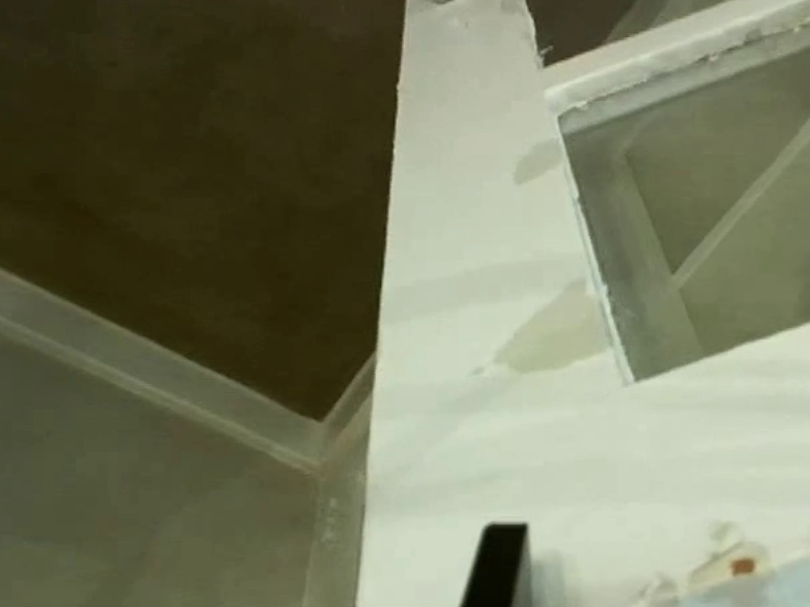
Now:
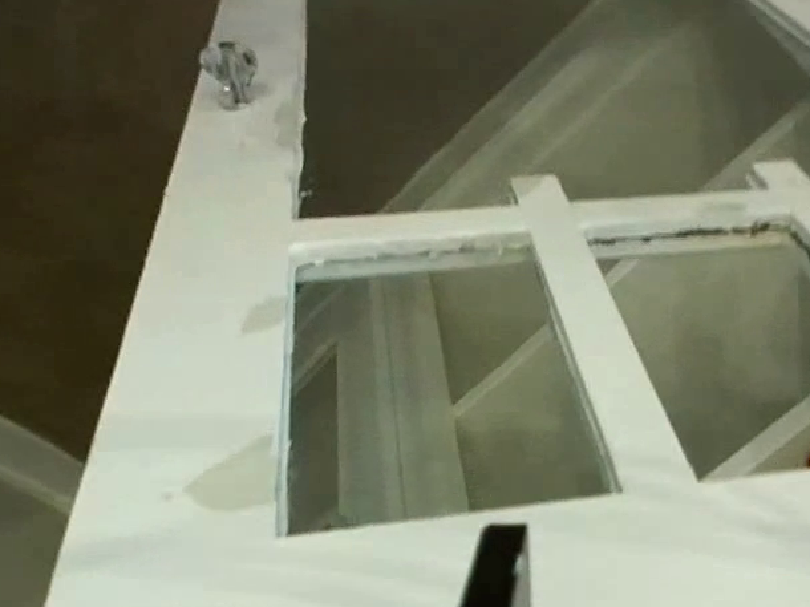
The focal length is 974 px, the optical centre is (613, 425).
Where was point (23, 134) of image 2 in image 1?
[200, 64]
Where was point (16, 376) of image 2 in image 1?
[224, 329]
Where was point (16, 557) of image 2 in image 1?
[243, 508]
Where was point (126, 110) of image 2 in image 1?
[296, 22]
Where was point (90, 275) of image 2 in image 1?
[282, 211]
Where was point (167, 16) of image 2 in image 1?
out of view
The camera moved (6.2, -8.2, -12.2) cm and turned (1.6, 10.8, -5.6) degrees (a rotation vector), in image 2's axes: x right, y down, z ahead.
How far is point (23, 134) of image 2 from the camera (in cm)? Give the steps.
In image 1: (200, 64)
Lens distortion: small
Corrected for the turn = (200, 64) rotated by (-1.6, -10.8, 5.6) degrees = (10, 8)
Shift in y = 8 - 134 = -126 px
Pixels from centre = 8 - 425 = -417 px
Depth = (focal length × move down - pixels from centre × move ahead) / shift = (974 × (-8.2) - (-417) × (-12.2)) / (-126) = (-7986.8 - 5087.4) / (-126) = -13074.2 / (-126) = 103.8 cm
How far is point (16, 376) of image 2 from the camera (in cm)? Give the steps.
In image 1: (224, 329)
Lens distortion: small
Corrected for the turn = (224, 329) rotated by (-1.6, -10.8, 5.6) degrees = (4, 297)
Shift in y = 297 - 376 = -79 px
Pixels from centre = 297 - 425 = -128 px
Depth = (focal length × move down - pixels from centre × move ahead) / shift = (974 × (-8.2) - (-128) × (-12.2)) / (-79) = (-7986.8 - 1561.6) / (-79) = -9548.4 / (-79) = 120.9 cm
